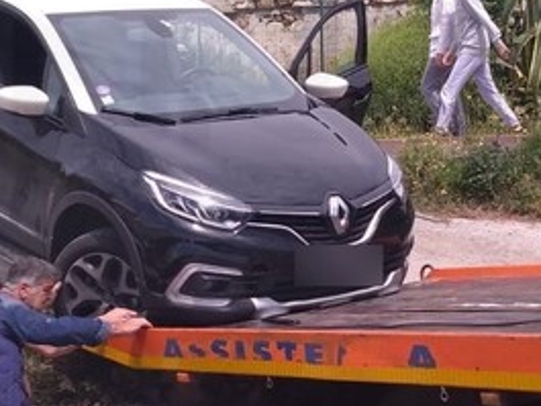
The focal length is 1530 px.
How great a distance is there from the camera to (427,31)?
15.5 metres

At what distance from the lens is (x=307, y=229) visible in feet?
23.1

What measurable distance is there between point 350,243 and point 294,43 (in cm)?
1215

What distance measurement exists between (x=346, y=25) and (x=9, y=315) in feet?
37.9

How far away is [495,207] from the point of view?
1134 cm

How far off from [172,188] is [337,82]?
2.13 meters

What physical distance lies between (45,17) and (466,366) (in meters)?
3.80

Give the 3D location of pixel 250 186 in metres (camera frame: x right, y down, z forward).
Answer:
(-0.09, -0.07, 6.99)

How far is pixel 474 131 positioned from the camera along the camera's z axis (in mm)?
13405

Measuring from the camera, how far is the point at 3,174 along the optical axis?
26.8 ft

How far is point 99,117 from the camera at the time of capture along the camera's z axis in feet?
24.6

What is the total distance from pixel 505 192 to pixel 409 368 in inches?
235

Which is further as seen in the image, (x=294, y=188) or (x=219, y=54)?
(x=219, y=54)

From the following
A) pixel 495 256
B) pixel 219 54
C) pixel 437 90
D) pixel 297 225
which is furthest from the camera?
pixel 437 90

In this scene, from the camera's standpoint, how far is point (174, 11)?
8.59 meters

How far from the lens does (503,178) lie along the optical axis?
11349mm

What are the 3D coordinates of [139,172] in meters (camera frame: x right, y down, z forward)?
(-0.61, -0.14, 7.09)

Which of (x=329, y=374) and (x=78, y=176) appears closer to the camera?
(x=329, y=374)

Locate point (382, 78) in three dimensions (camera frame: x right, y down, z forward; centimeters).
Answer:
(112, -124, 1522)

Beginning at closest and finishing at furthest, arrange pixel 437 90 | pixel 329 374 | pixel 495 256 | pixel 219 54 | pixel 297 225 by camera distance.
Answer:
pixel 329 374 < pixel 297 225 < pixel 219 54 < pixel 495 256 < pixel 437 90

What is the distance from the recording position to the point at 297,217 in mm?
6993

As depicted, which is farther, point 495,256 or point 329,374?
point 495,256

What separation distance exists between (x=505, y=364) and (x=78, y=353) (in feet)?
12.0
